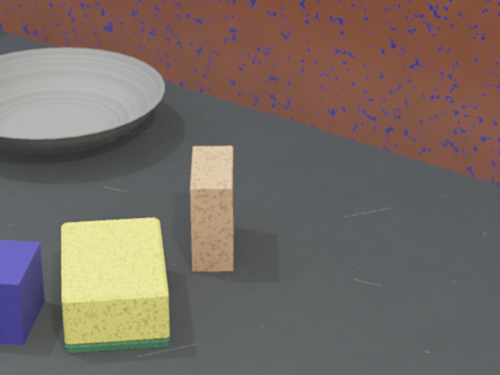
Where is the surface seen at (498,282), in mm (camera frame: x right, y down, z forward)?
(171, 65, 1053)

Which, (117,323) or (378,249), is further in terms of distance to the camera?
(378,249)

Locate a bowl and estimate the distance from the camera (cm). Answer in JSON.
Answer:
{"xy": [72, 98], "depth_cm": 131.9}

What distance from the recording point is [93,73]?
4.359 ft

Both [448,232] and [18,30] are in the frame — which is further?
[18,30]

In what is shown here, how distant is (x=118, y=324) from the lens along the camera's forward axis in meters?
0.971

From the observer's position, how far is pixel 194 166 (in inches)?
42.00

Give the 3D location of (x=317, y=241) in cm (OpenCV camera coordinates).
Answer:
(4.9, 3.9, 110.6)

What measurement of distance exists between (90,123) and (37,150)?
0.094m

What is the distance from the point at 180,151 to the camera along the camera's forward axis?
123.8 centimetres

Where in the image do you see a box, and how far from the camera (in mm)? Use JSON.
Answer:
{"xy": [212, 208], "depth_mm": 1045}

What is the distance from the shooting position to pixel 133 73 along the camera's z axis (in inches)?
51.58

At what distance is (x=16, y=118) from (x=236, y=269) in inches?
12.14

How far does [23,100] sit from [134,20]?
267 millimetres

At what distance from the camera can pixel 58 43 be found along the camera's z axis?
1.634m

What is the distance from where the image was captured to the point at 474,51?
131.1 centimetres

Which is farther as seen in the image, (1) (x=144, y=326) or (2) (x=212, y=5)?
(2) (x=212, y=5)

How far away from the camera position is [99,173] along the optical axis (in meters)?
1.204

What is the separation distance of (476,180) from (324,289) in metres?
0.204
